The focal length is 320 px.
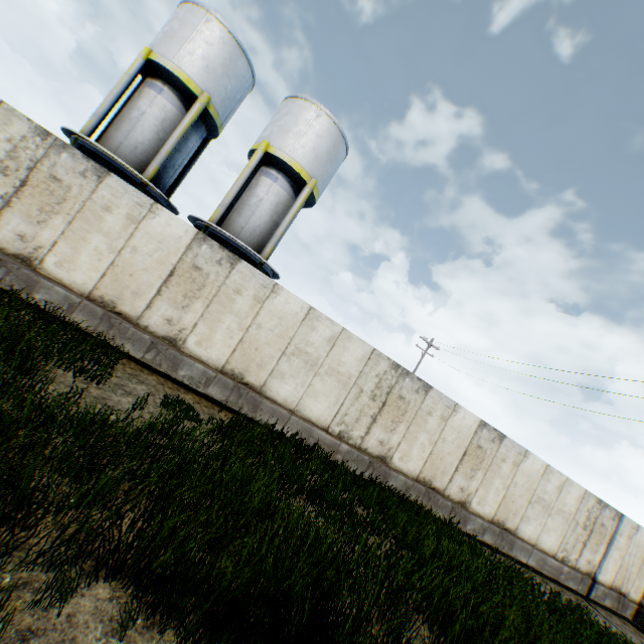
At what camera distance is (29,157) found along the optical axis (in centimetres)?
750

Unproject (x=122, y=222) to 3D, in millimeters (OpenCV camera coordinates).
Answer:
(-5006, -2484, 8070)

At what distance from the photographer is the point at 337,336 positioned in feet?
32.0

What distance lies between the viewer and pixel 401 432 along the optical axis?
10.5 meters

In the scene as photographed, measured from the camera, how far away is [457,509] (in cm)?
1118

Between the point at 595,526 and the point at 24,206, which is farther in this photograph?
the point at 595,526

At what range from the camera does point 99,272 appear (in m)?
7.98

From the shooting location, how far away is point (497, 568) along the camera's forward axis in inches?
349

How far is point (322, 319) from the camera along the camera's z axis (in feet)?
31.5

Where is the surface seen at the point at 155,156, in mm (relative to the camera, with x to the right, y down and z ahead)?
(-7229, -7185, 13977)

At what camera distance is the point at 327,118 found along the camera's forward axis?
15.2m

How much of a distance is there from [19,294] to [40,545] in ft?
22.2

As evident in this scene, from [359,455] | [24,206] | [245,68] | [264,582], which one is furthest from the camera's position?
[245,68]

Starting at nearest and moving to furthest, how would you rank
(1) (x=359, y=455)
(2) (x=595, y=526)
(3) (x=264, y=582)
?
(3) (x=264, y=582), (1) (x=359, y=455), (2) (x=595, y=526)

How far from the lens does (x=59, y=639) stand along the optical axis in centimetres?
220

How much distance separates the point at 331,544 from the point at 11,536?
3529 mm

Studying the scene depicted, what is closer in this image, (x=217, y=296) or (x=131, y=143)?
(x=217, y=296)

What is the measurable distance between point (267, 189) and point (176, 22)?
24.6 feet

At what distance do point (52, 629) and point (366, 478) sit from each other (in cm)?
905

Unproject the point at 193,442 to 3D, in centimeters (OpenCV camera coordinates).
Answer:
(-223, 209, 559)

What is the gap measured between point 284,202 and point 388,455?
11893 mm

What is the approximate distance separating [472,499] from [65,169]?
614 inches

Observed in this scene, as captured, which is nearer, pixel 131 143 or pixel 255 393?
pixel 255 393
